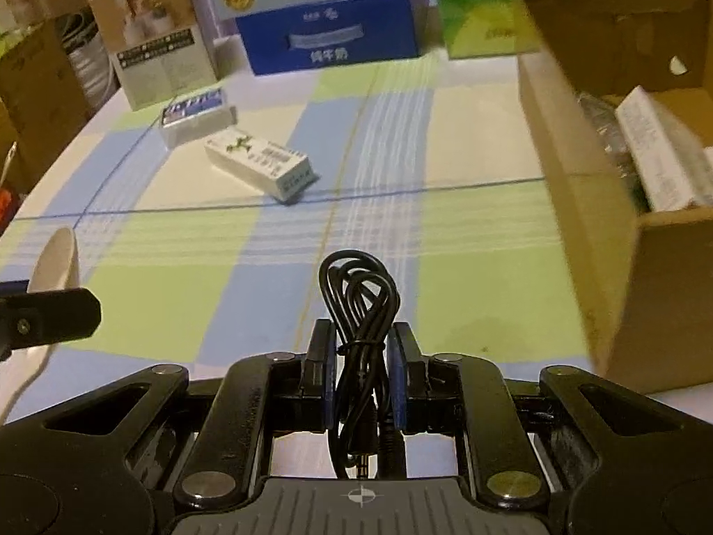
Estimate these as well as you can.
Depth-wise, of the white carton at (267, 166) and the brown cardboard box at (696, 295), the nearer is the brown cardboard box.
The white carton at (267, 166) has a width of 44 millimetres.
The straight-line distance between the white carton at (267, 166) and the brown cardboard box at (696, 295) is 363 millimetres.
